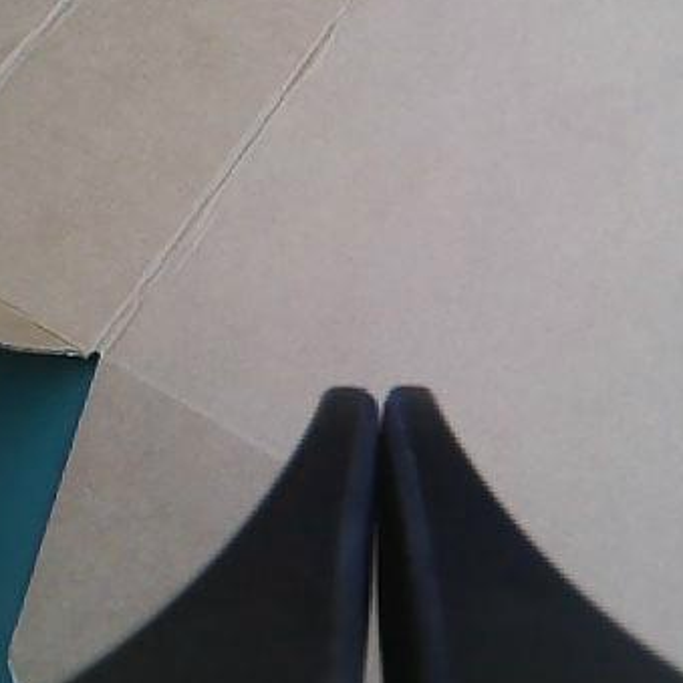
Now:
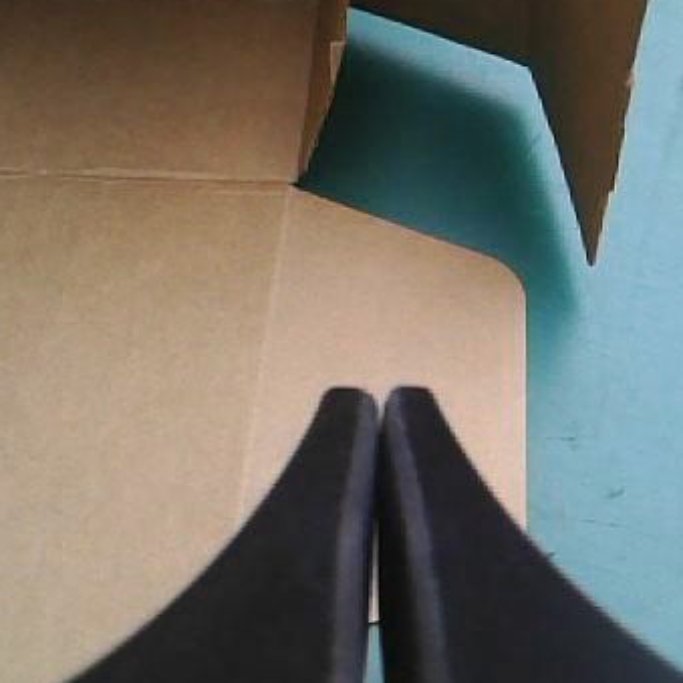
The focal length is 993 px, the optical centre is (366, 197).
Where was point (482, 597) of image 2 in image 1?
on the gripper
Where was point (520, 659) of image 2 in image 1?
on the gripper
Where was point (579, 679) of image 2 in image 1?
on the gripper
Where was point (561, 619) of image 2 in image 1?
on the gripper
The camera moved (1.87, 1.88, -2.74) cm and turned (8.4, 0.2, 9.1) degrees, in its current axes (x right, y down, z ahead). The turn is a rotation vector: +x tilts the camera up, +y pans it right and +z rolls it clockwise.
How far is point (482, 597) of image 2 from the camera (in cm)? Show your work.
Match in image 1: it moves with the camera, so can't triangulate
Depth ≈ 7.6 cm
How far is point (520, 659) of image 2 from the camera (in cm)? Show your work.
Match in image 1: it moves with the camera, so can't triangulate
Depth ≈ 6.7 cm
